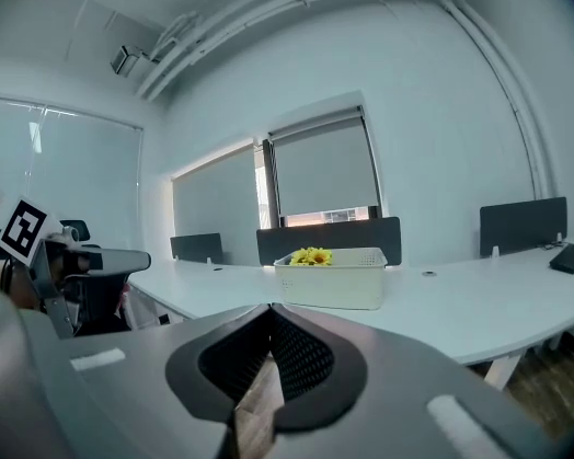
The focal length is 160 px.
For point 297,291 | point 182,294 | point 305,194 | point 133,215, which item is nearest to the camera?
point 297,291

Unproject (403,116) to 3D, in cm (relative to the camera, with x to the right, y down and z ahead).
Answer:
(65.1, -61.0, 69.9)

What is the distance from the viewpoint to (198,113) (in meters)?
1.321

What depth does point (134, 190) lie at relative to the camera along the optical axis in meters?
1.363

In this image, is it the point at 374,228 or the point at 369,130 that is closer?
the point at 374,228

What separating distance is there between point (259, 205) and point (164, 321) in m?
1.776

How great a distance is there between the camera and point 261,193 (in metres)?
1.293

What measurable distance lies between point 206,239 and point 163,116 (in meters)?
1.867

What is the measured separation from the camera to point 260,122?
1.049 metres

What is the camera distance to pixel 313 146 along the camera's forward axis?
1.103 metres

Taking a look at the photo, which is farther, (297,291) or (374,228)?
(374,228)

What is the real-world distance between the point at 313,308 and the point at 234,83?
175.1 centimetres

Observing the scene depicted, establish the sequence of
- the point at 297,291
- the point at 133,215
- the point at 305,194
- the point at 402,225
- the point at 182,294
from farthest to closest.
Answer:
the point at 133,215 > the point at 305,194 > the point at 402,225 > the point at 182,294 > the point at 297,291

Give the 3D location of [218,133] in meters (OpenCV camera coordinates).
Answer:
(-0.577, -0.822, 1.215)

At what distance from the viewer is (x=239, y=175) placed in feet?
4.281

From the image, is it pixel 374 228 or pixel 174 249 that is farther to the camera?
pixel 174 249

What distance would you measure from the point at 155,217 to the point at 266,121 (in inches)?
63.10

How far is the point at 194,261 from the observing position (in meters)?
1.344

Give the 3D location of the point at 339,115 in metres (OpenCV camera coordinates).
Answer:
(0.370, -0.784, 0.986)

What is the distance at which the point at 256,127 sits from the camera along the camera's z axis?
3.602 ft

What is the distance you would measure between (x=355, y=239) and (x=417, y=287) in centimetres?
35.5

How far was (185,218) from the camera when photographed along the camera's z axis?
1.630 metres

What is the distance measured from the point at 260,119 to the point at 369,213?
3.336 feet
